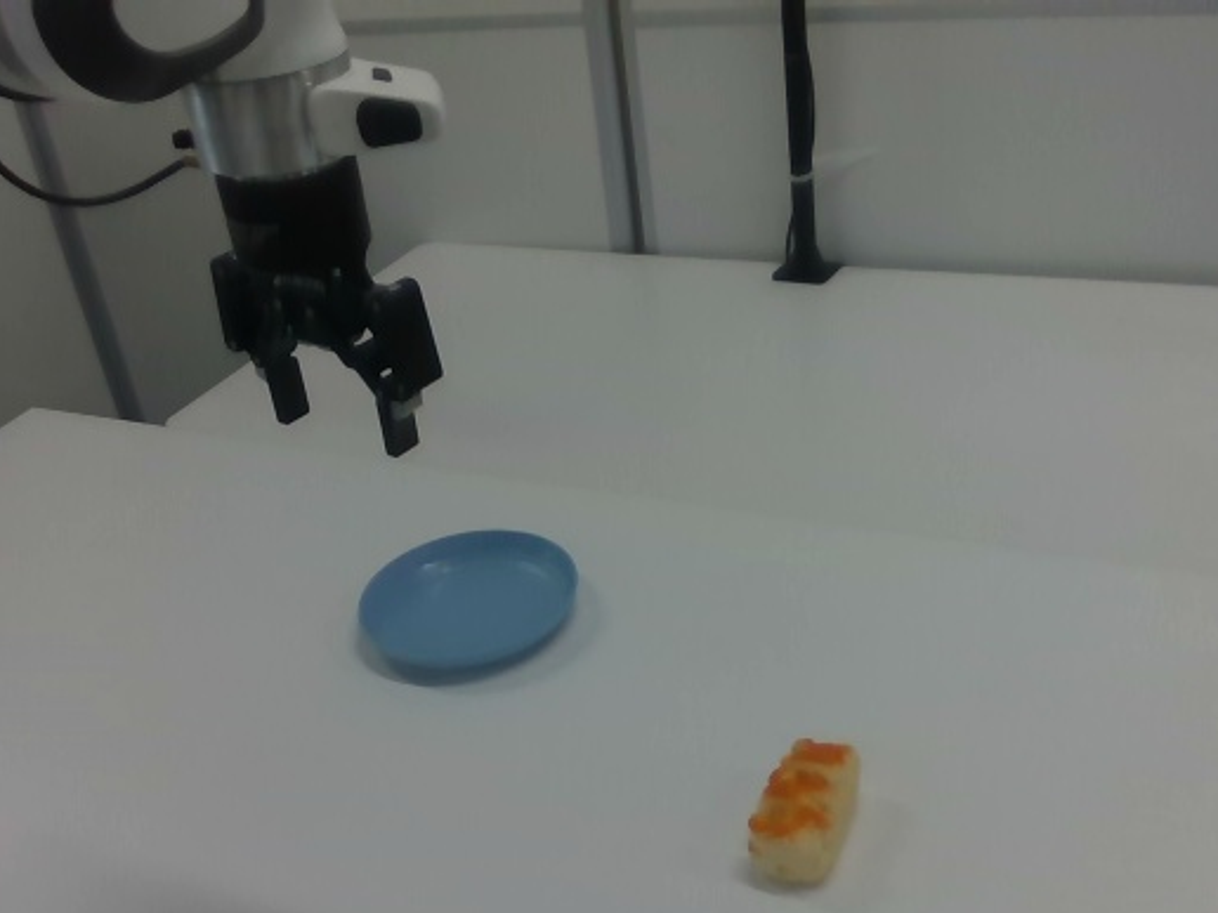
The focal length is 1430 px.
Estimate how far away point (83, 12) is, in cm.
60.7
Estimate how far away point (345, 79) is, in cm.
72.5
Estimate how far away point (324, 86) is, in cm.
71.5
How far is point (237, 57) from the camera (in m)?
0.691
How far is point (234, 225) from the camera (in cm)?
76.0
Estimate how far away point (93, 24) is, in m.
0.610
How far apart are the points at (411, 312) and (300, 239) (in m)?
0.069
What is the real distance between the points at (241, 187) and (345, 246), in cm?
6.1
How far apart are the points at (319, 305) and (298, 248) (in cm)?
4.1
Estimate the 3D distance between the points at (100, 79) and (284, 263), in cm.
15.0
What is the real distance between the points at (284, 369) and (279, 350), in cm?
1.2
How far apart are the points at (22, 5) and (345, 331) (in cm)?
23.8
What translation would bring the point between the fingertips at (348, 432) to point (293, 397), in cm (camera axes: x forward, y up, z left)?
1.6, 2.3, 3.6
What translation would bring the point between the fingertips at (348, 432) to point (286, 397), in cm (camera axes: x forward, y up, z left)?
1.2, 2.2, 3.9
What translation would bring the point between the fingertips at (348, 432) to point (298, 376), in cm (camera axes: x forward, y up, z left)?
1.5, 3.6, 3.3
